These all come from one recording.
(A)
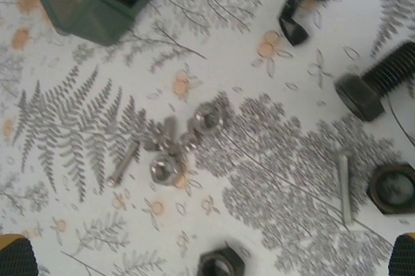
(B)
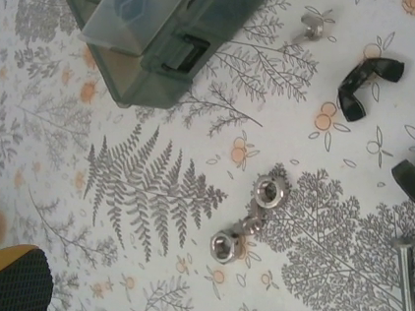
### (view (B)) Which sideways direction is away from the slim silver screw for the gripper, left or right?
left

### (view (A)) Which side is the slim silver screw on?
left

